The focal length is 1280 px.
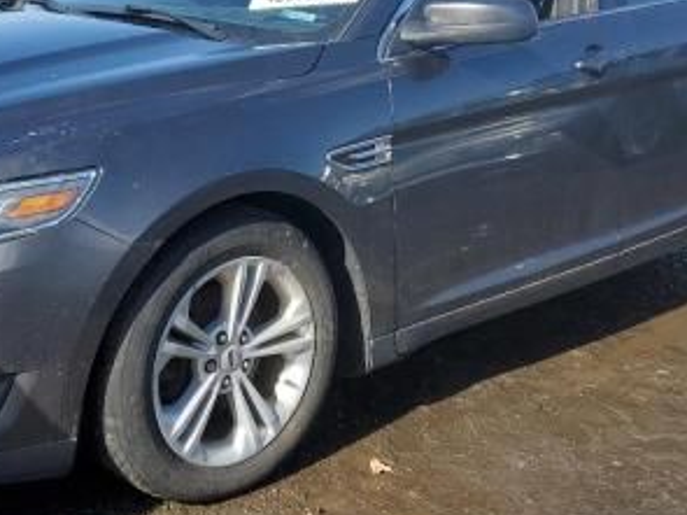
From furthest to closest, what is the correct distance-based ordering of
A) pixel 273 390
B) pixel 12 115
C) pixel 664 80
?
1. pixel 664 80
2. pixel 273 390
3. pixel 12 115

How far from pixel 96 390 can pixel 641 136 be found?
88.4 inches

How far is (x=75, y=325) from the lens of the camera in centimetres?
296

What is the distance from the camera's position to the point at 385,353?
3.75m

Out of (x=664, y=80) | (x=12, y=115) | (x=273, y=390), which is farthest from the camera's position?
(x=664, y=80)

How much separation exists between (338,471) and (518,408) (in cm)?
76

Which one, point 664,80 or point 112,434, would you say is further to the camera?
point 664,80

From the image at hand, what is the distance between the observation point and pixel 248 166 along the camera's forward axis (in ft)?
10.6

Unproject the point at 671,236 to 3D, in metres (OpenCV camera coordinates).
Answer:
(1.20, -0.08, 4.79)

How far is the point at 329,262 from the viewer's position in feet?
11.8

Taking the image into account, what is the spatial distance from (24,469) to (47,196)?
0.66 metres

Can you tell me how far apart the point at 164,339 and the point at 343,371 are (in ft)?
2.40

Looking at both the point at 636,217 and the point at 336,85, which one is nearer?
the point at 336,85

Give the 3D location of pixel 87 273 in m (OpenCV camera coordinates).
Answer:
(-0.60, 0.04, 2.95)

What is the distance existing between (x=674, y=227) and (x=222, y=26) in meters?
1.95

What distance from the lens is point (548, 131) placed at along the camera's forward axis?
4085 millimetres

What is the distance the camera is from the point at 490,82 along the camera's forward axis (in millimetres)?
3884

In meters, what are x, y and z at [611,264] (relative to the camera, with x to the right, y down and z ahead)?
(0.92, 0.02, 4.49)

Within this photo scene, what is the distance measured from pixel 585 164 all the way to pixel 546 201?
0.23m

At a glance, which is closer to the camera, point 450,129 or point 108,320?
point 108,320

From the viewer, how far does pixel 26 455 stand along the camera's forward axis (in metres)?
3.01

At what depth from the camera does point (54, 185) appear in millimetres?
2933

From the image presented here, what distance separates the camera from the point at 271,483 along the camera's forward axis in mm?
3597
